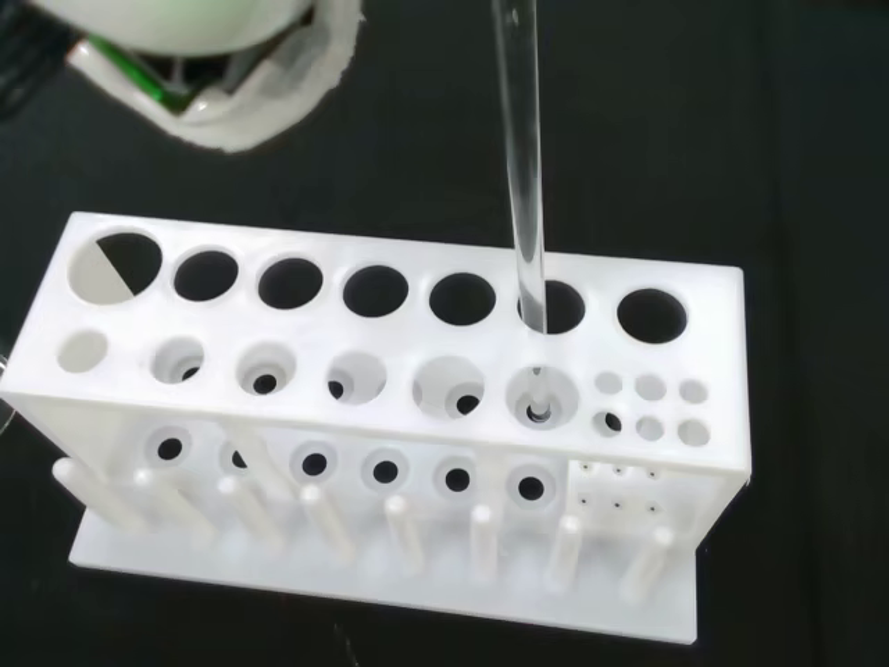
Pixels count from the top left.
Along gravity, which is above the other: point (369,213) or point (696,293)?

Point (696,293) is higher.

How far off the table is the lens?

The camera is at 31.8 centimetres.

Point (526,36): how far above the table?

Its height is 20.6 centimetres.

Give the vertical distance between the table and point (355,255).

Its height is 8.7 centimetres.

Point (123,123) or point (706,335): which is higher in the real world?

Point (706,335) is higher.

